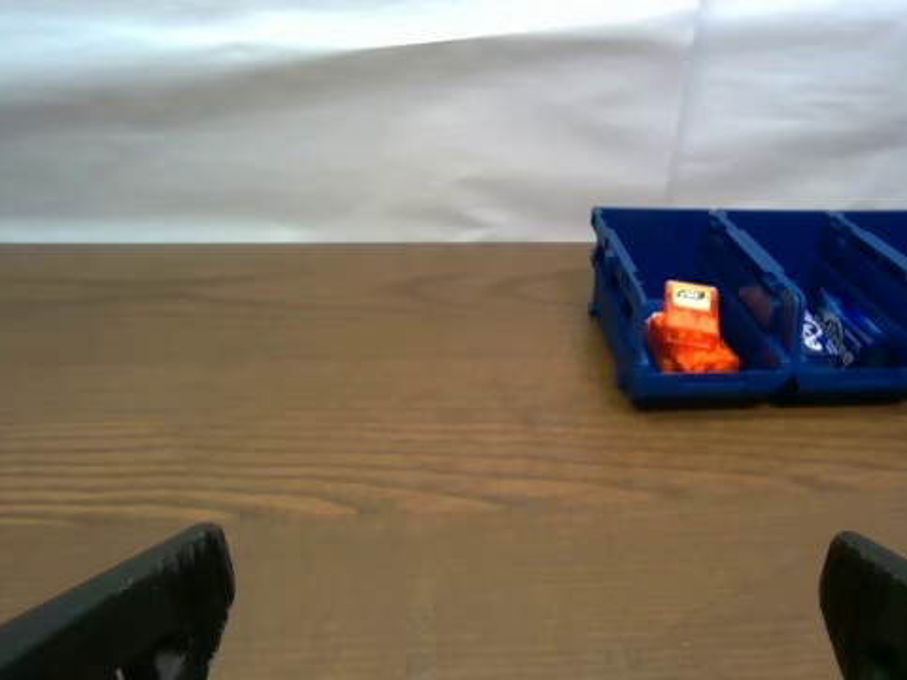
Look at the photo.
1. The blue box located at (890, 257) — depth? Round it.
About 0.42 metres
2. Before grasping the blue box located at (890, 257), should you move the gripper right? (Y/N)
Y
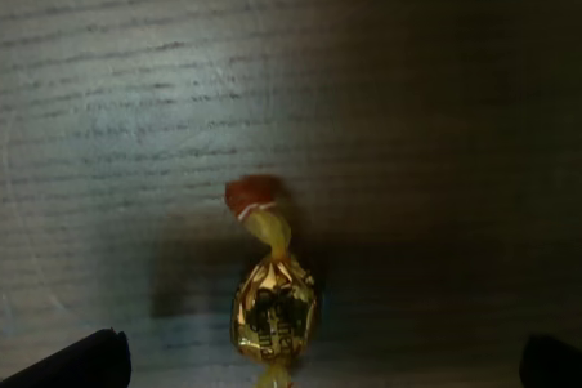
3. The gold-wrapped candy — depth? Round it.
About 0.10 metres
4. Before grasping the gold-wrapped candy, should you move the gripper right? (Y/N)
N
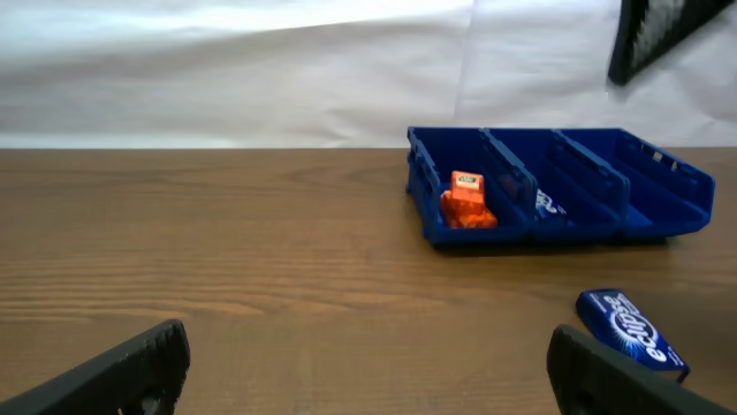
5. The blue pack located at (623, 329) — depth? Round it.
About 0.28 metres
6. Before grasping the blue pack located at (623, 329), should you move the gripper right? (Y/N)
Y
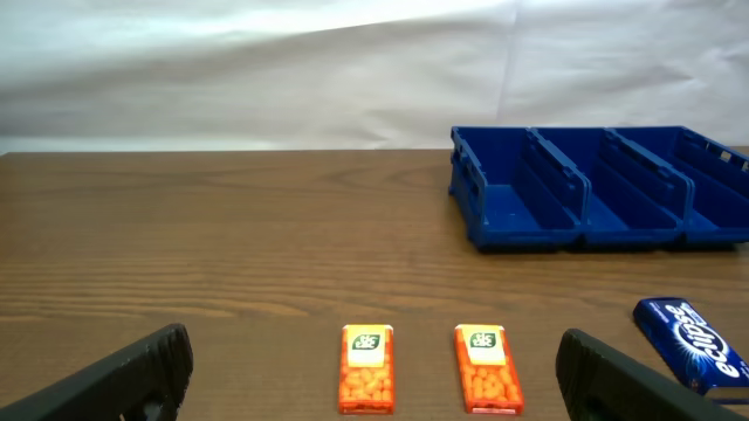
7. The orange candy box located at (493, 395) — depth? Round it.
About 0.24 metres
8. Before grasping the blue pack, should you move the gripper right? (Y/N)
Y
